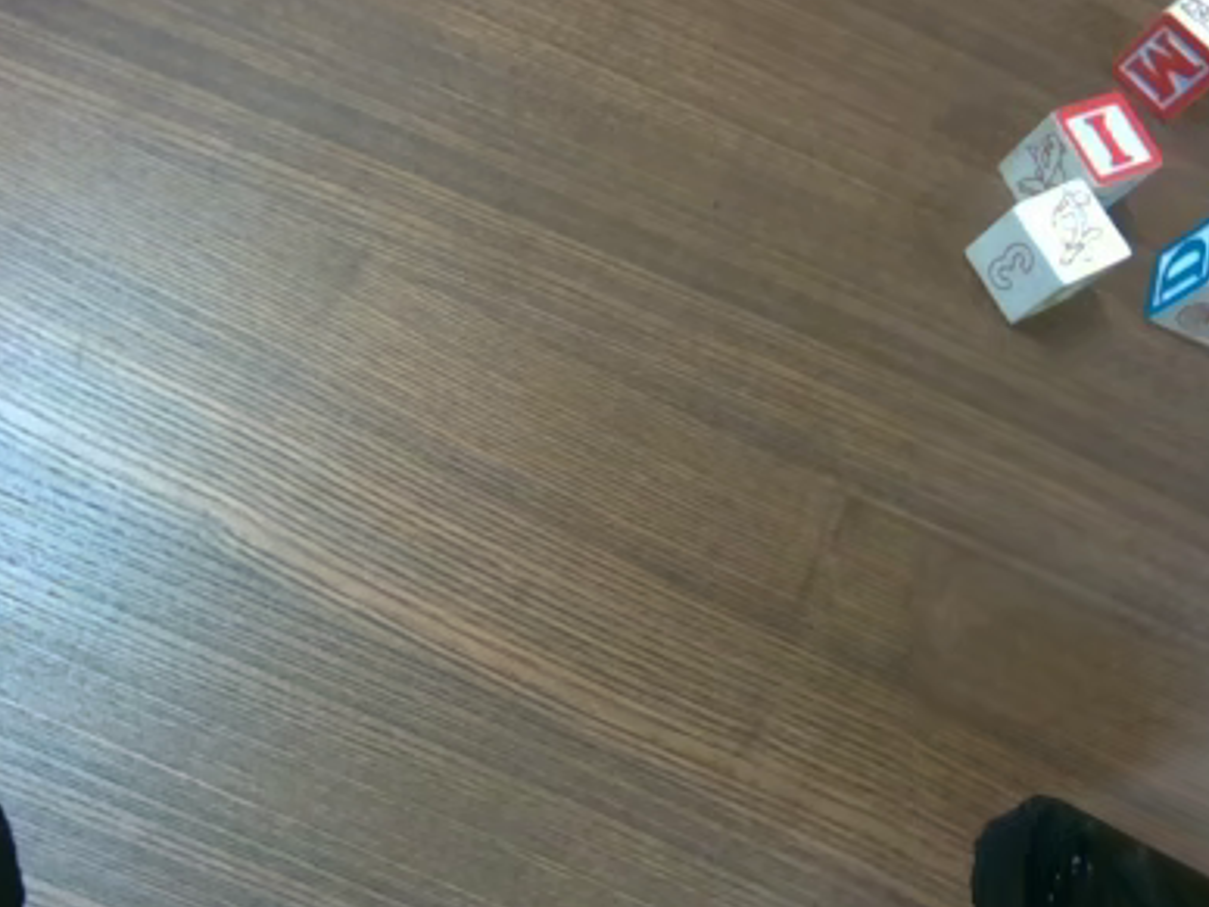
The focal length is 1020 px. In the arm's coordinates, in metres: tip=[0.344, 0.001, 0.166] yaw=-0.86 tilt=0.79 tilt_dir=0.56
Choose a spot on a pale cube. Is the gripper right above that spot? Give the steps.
Pale cube: at (1051, 244)
Spot straight below the gripper: (405, 836)
Error right in the image: about 0.193 m
Error up in the image: about 0.177 m
Image right, in the arm's axes = (cos(yaw), sin(yaw)) = (cos(-0.86), sin(-0.86)) = (0.652, -0.758)
Image up, in the arm's axes = (-sin(yaw), cos(yaw)) = (0.758, 0.652)
Move = error right * image right + error up * image up = 0.193 * (0.652, -0.758) + 0.177 * (0.758, 0.652) = (0.260, -0.031) m
Target = tip + move = (0.344, 0.001) + (0.260, -0.031) = (0.604, -0.030) m
Distance to move = sqrt(0.260^2 + (-0.031)^2) = 0.262 m
Lined up (within 0.02 m)? 0.262 >= 0.02, so no
